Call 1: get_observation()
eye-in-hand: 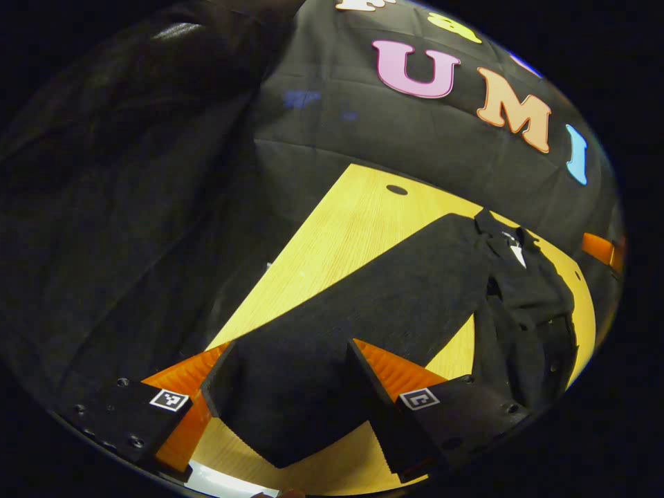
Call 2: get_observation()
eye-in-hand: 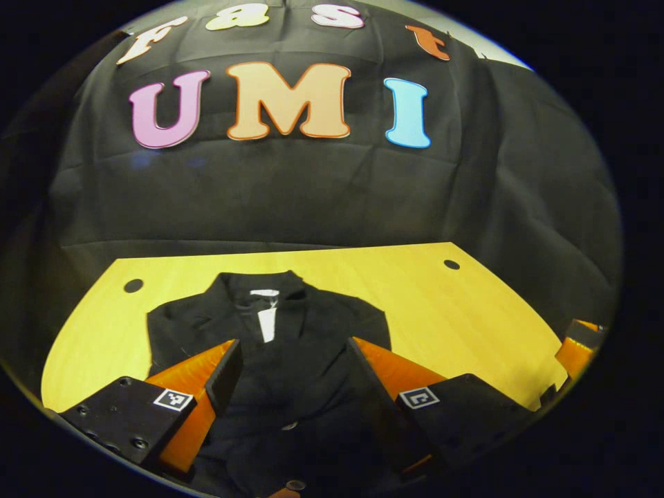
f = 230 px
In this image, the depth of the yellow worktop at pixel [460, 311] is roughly 388 millimetres.
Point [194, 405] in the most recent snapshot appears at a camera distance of 52 millimetres.
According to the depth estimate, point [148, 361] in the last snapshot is 191 millimetres from the camera.
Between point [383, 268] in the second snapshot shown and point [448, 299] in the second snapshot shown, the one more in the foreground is point [448, 299] in the second snapshot shown.
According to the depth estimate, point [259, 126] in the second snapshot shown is 488 millimetres from the camera.
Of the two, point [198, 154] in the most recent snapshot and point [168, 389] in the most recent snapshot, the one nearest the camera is point [168, 389] in the most recent snapshot.
